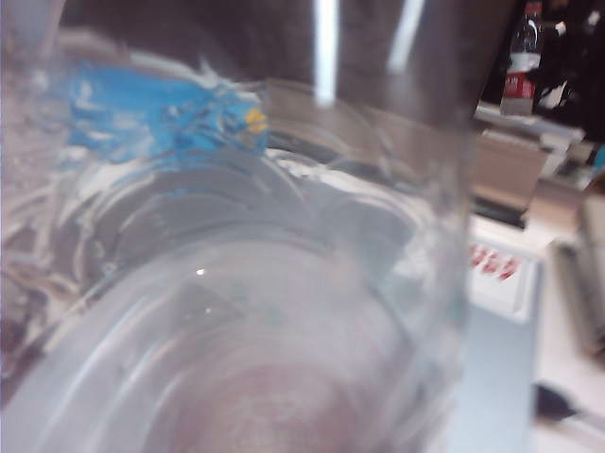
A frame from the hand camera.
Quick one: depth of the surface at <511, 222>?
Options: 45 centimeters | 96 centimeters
45 centimeters

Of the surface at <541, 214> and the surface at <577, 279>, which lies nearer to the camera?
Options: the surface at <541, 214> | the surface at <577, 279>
the surface at <577, 279>

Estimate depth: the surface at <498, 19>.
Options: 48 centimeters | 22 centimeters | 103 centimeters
48 centimeters

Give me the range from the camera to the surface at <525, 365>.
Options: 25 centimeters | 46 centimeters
25 centimeters

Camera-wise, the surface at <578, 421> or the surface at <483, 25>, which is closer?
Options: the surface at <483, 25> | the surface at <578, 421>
the surface at <578, 421>

